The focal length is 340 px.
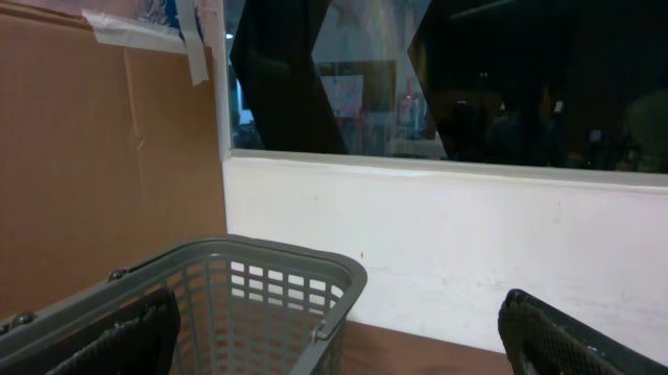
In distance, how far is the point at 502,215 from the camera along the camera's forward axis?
62.3cm

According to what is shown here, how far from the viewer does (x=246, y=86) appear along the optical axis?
780 mm

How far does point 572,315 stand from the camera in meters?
0.618

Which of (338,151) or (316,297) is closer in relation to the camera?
(316,297)

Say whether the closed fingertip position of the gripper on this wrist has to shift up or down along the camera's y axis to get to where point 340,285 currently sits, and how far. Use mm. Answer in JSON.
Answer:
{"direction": "down", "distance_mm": 96}

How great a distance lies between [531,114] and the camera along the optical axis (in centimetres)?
60.5

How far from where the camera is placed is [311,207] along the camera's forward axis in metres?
0.747

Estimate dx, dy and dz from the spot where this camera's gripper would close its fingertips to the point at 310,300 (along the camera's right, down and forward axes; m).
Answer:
(-0.037, 0.132, 0.403)

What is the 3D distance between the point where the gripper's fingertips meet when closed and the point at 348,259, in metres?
0.371

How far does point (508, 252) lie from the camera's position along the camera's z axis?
63.2 cm

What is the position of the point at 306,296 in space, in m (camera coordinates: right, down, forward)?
(-0.043, 0.157, 0.489)

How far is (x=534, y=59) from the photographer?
0.585m

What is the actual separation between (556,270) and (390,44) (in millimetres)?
524

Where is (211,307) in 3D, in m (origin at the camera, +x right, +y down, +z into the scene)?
(-0.198, 0.190, 0.533)

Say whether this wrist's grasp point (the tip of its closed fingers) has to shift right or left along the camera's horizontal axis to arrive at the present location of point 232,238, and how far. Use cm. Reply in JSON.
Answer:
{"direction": "left", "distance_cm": 16.2}

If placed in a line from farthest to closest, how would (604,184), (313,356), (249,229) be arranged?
1. (249,229)
2. (604,184)
3. (313,356)

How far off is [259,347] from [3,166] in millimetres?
416

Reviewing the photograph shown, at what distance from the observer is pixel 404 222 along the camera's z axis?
0.685 metres

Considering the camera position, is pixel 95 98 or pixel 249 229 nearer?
pixel 95 98

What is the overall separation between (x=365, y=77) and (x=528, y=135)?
0.327 metres

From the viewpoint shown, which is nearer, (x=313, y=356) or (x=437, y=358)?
(x=313, y=356)

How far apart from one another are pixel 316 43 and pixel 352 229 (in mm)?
399

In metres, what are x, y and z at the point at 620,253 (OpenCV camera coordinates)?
(0.486, 0.113, 0.573)

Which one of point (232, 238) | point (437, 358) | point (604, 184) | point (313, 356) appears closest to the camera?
point (313, 356)

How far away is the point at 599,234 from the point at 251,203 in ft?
2.266

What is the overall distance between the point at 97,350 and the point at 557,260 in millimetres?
710

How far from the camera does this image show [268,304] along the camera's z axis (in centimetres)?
51.6
